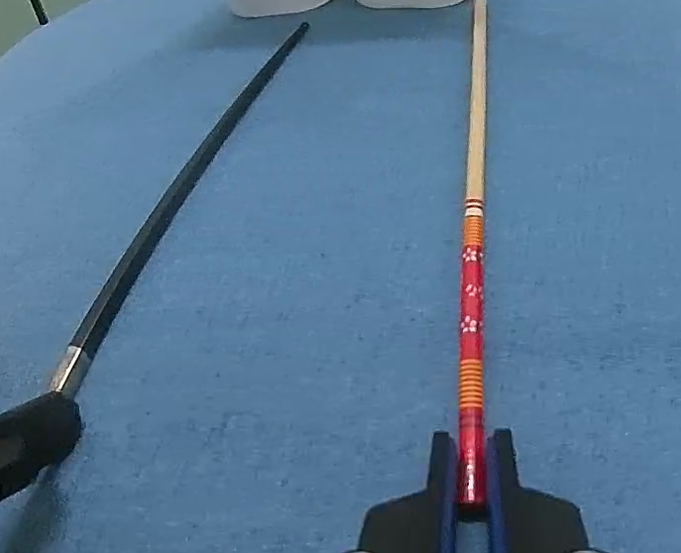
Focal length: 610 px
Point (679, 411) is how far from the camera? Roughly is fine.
12cm

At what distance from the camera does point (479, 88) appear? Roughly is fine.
21cm

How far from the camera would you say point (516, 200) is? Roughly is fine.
17cm

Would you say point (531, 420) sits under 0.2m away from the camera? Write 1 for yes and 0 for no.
1

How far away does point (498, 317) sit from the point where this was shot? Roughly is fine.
15cm

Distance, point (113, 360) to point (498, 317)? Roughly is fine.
11cm

